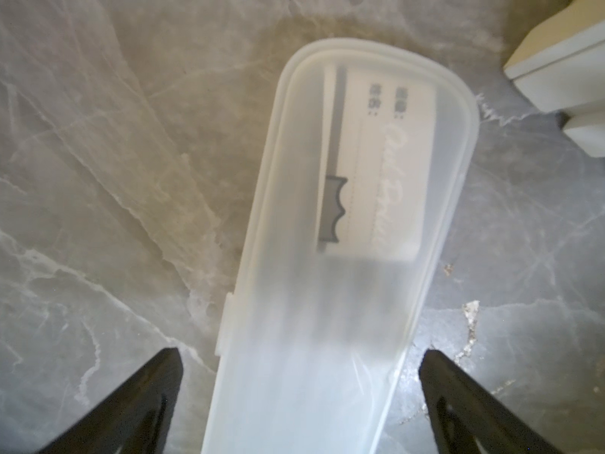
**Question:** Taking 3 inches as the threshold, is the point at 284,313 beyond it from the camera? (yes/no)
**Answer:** yes

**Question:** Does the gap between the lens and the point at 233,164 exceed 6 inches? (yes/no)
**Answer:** no

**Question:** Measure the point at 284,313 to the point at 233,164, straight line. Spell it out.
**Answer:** three inches

